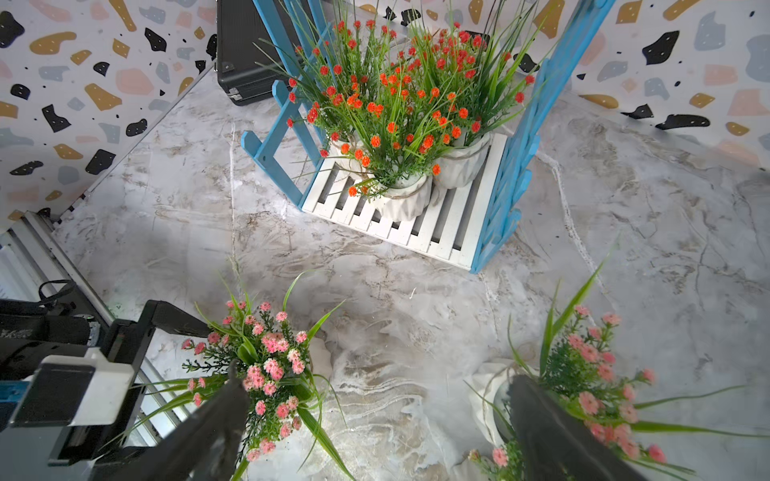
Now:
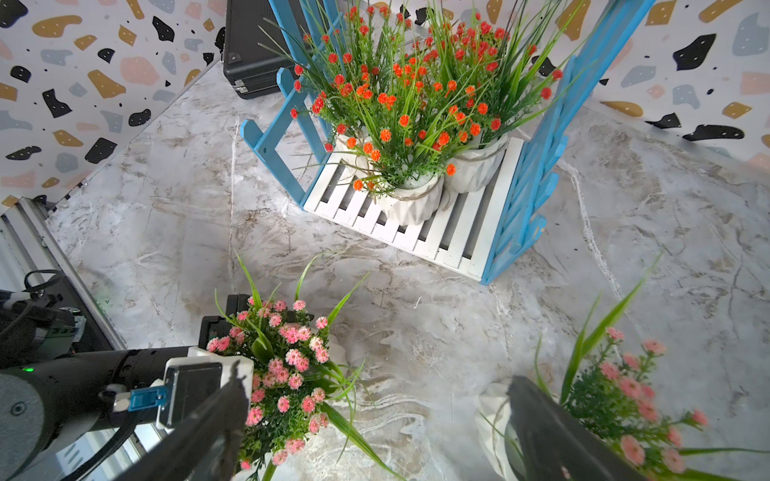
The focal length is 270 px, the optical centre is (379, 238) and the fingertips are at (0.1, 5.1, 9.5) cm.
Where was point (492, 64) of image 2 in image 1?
[470, 72]
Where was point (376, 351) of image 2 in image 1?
[376, 339]
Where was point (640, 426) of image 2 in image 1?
[603, 387]
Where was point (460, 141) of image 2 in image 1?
[443, 143]
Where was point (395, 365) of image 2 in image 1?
[393, 352]
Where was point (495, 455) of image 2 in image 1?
[485, 424]
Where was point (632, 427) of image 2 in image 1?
[597, 389]
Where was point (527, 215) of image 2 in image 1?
[506, 208]
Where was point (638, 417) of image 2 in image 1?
[599, 379]
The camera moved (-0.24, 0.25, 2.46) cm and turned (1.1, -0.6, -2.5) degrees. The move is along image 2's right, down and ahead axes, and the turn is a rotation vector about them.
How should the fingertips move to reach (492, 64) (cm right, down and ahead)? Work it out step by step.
Same point in image 1: (470, 72)
Lens distortion: small
With the camera's turn undone = (470, 72) rotated by (-1.1, 0.6, 2.5) degrees = (479, 83)
Parallax in y = 83 - 64 = 19 px
Pixels from centre = 83 - 238 = -155 px
Depth = (focal length × move down - pixels from centre × move ahead) / parallax = (270 × 0.25 - (-155) × 2.46) / 19 = (67.5 - (-381.3)) / 19 = 448.8 / 19 = 23.6 cm
Right of the camera ≈ 9.9 cm
Down from the camera ≈ -14.3 cm
Offset = (right, down, depth) - fingertips = (9.9, -14.3, 23.6) - (0.1, 5.1, 9.5) = (9.8, -19.4, 14.1) cm
Between the fingers? no
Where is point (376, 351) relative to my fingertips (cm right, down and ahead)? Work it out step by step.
Same point in image 1: (376, 339)
Lens distortion: small
With the camera's turn undone = (376, 339) rotated by (-1.1, 0.6, 2.5) degrees = (374, 345)
Parallax in y = 345 - 351 = -6 px, too small to triangulate
Depth ≈ 34.8 cm
Right of the camera ≈ -0.4 cm
Down from the camera ≈ 13.5 cm
Offset = (right, down, depth) - fingertips = (-0.4, 13.5, 34.8) - (0.1, 5.1, 9.5) = (-0.5, 8.4, 25.3) cm
Between the fingers? no
